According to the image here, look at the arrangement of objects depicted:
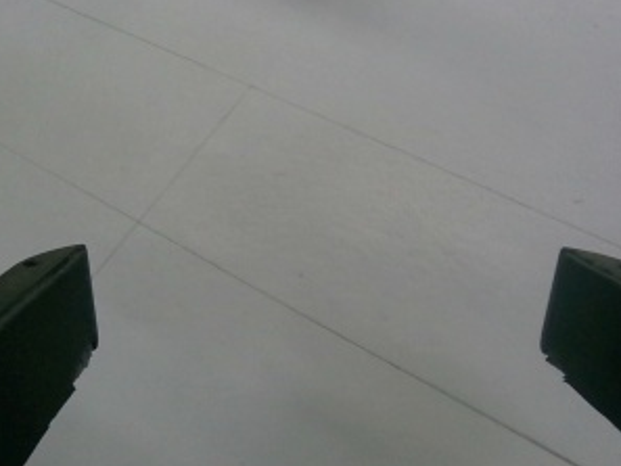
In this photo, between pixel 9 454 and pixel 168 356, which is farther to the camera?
pixel 168 356

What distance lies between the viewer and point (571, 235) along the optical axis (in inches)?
8.04

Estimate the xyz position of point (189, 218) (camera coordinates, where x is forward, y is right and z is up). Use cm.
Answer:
(19.7, -5.4, 0.6)

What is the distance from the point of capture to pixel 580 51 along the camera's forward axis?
25.7 centimetres

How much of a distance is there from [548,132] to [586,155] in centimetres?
2.0

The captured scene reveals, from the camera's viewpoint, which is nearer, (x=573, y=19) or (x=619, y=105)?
(x=619, y=105)

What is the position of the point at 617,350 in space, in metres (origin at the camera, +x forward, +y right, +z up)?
(0.080, 0.051, -0.020)

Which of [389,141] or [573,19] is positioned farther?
[573,19]

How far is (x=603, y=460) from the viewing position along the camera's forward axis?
164 millimetres

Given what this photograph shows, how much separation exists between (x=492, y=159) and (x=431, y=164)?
0.095ft

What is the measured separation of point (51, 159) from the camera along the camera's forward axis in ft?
0.676

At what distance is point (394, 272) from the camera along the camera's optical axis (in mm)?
191

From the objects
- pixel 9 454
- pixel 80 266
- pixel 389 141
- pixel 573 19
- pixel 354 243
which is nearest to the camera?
pixel 9 454

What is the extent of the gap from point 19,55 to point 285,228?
18.0cm

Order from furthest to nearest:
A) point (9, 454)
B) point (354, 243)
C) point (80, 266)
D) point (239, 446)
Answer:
point (354, 243)
point (239, 446)
point (80, 266)
point (9, 454)

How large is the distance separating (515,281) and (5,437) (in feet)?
0.602

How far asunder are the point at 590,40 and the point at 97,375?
11.72 inches

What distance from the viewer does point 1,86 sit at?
22.5cm

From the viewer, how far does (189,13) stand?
10.09 inches

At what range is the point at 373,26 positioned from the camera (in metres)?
0.258

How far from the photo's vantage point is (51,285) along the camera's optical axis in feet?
0.238

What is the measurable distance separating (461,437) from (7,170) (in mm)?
223

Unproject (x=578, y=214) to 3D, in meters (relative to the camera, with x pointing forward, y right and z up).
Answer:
(0.209, 0.117, 0.008)
